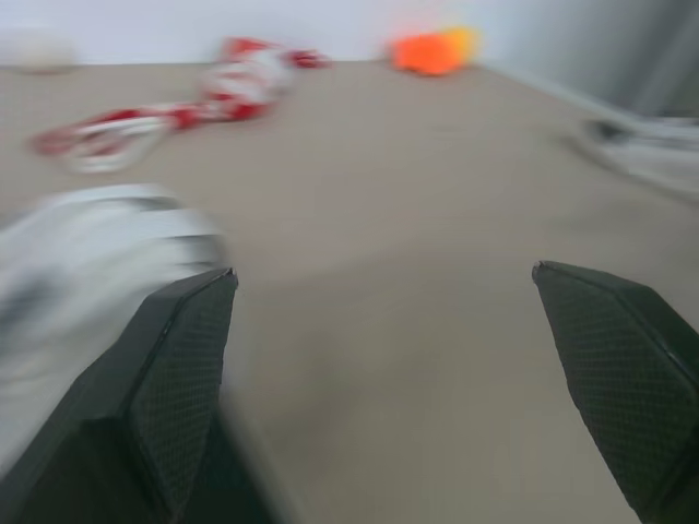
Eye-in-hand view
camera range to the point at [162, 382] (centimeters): 6
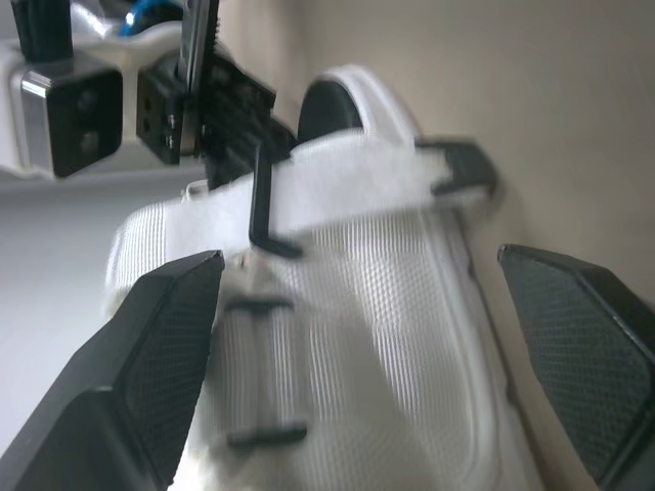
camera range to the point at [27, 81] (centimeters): 13
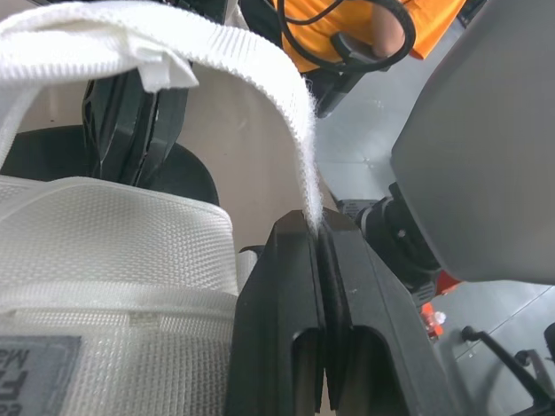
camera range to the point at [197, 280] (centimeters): 11
